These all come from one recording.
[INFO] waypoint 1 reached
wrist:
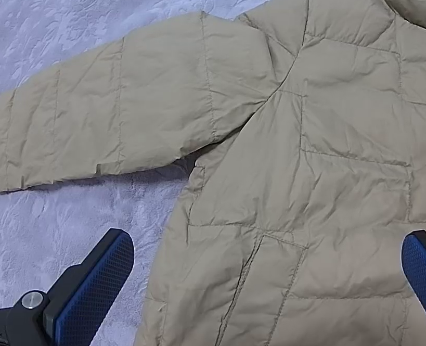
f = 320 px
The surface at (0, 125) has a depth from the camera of 37.4 centimetres.
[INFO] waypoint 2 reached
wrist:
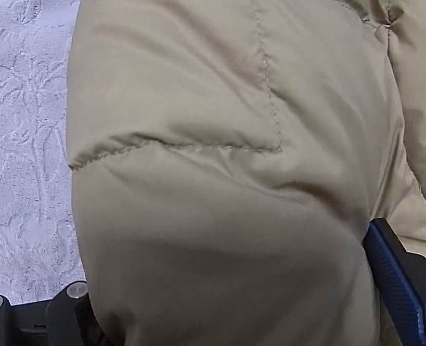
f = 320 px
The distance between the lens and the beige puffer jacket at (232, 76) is 8.6 centimetres.
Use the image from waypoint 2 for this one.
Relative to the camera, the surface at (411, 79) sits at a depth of 9.6 centimetres.
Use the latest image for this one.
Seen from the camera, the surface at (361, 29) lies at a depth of 9.9 centimetres.
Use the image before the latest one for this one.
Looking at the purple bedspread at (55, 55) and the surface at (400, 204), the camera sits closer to the surface at (400, 204).
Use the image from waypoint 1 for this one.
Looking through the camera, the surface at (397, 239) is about 21.9 centimetres away.
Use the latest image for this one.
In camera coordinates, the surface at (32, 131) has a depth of 17.4 centimetres.
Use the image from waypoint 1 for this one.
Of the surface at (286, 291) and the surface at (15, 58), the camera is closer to the surface at (286, 291).
